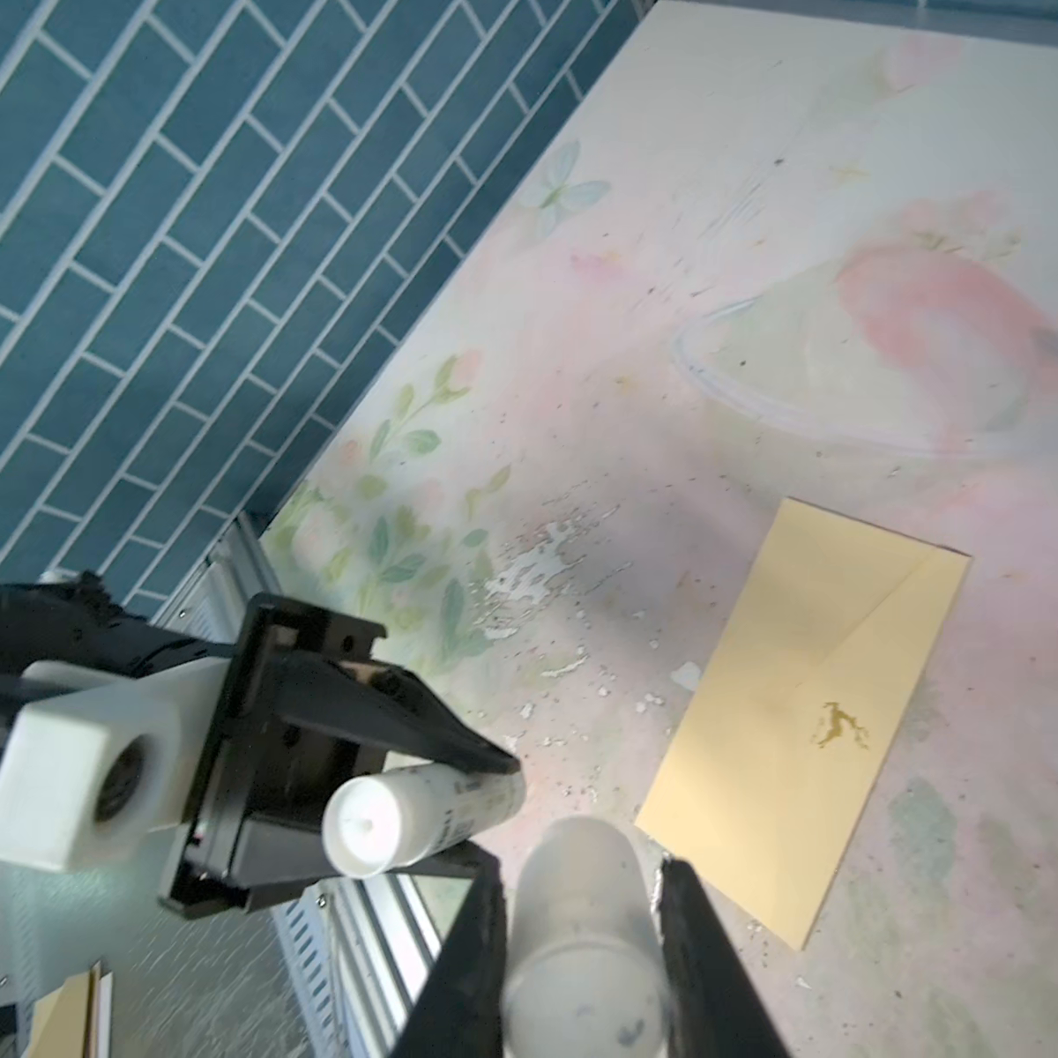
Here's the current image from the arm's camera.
Suppose the image is mirrored across its vertical midline. Is the envelope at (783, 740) then right or left of centre? left
If a spotlight crossed the photo starting at the left edge, would it light the envelope after or before lighting the centre? after
Suppose a person claims the white tube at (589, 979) is closer to the lens than the envelope. Is that person right or wrong? right
If the gripper traveled in a straight line from the camera to each object, which trip would be longer, the envelope or the white tube? the envelope
